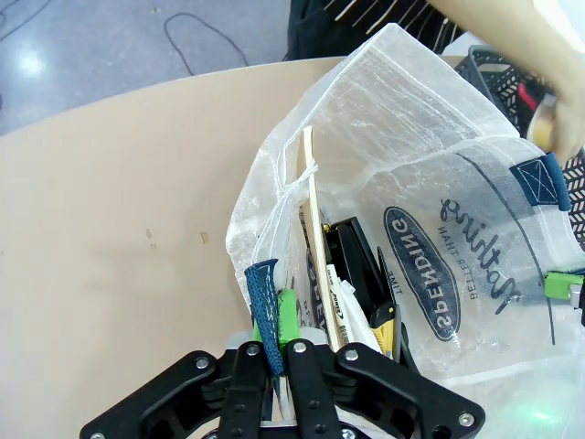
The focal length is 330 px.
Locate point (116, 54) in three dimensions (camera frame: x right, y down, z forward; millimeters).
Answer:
(-835, -833, 1192)

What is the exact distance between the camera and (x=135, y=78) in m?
1.20

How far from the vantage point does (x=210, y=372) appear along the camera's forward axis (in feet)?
0.32

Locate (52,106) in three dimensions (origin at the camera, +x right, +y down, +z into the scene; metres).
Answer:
(-1.099, -0.579, 1.103)

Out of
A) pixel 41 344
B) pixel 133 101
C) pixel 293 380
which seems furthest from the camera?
pixel 133 101

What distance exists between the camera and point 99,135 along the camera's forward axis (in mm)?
316

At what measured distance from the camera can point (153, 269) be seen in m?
0.32

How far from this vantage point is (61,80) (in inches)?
44.11

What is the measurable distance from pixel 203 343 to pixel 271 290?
22.9 centimetres

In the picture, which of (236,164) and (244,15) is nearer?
(236,164)

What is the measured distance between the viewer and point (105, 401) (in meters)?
0.28

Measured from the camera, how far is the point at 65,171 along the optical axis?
0.989 feet

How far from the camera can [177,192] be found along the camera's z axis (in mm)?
333

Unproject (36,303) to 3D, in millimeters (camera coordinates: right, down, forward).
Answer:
(-288, 73, 276)

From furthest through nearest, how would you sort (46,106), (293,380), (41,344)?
(46,106) → (41,344) → (293,380)

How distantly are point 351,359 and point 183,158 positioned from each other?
0.30m

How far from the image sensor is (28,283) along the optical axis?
0.28m

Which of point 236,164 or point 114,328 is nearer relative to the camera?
point 114,328

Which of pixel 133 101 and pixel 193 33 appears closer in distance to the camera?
pixel 133 101

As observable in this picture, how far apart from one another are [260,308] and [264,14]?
1710 mm

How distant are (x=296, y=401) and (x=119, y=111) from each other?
371 millimetres

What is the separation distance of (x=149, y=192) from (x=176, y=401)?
284mm

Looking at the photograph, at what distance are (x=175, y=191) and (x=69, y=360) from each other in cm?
22.2
